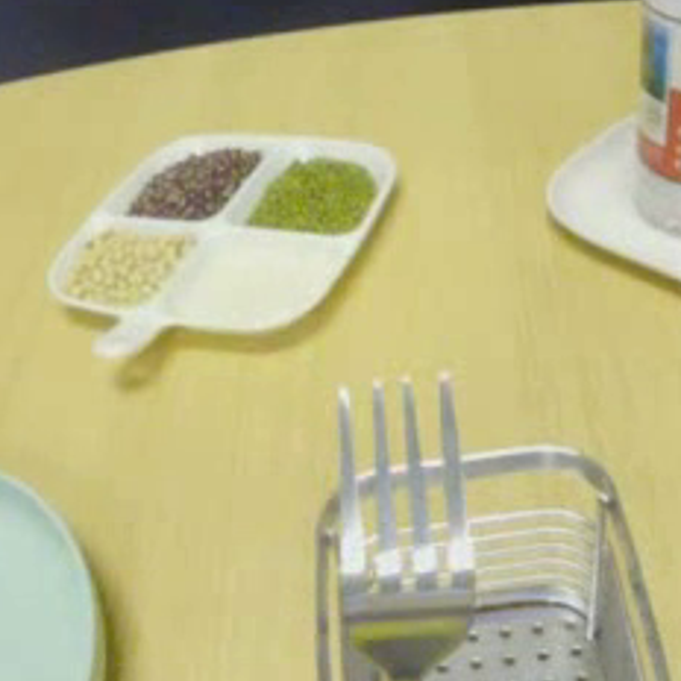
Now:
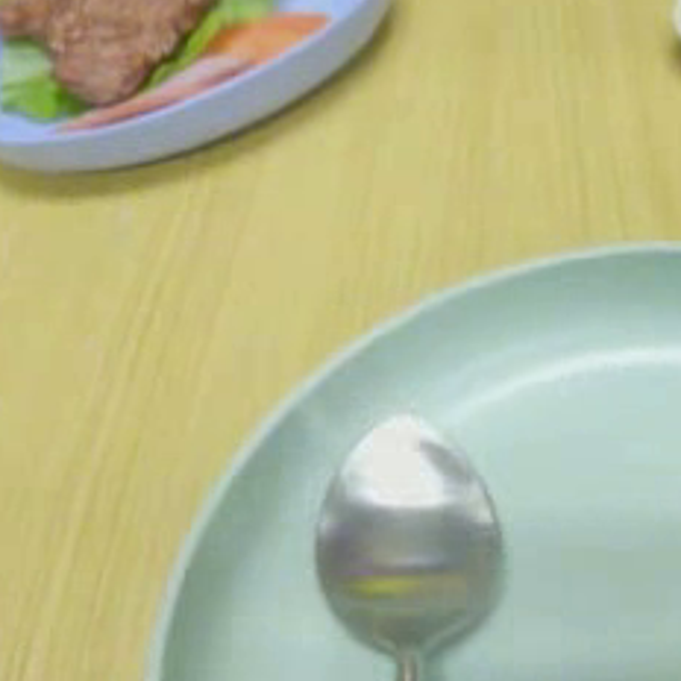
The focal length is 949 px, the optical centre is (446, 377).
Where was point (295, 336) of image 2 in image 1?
out of view
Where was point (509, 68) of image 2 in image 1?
out of view
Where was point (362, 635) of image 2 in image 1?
out of view
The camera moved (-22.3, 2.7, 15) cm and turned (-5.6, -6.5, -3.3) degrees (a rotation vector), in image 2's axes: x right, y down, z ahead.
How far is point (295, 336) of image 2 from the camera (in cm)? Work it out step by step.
Match in image 1: out of view, so can't triangulate
Estimated depth: about 25.1 cm
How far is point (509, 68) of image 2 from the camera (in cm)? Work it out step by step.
Match in image 1: out of view, so can't triangulate
Estimated depth: about 32.8 cm
